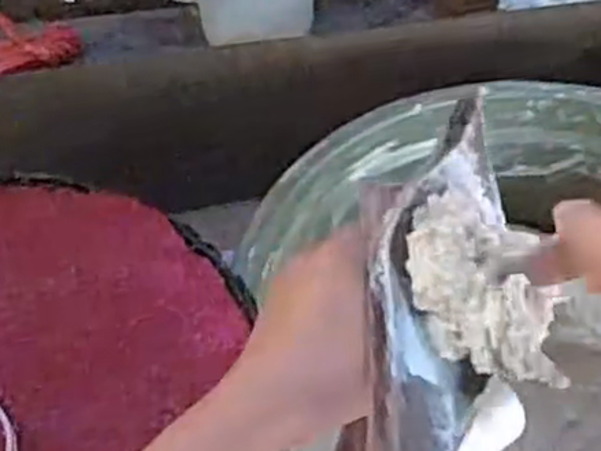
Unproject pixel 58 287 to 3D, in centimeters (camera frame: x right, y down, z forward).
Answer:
(-14.9, 3.8, 58.4)

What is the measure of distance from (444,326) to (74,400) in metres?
0.267

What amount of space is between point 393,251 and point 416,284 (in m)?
0.018

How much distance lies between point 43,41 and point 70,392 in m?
0.432

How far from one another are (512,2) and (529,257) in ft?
1.996

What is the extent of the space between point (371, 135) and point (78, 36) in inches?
12.72

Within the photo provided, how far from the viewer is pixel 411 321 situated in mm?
349

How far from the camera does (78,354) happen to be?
0.557 m

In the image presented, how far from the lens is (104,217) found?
0.606 meters

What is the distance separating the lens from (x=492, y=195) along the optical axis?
0.435 meters

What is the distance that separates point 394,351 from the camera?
1.096ft

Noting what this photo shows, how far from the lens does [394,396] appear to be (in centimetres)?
32.2

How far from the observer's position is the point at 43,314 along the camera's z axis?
0.574 metres

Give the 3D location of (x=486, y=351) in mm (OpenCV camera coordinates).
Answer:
(65, 44, 338)

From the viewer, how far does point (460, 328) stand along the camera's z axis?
346 mm

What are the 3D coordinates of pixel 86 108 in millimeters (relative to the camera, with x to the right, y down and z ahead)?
(-193, -105, 858)

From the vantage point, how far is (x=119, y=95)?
2.840 feet

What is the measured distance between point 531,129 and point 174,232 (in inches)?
11.89
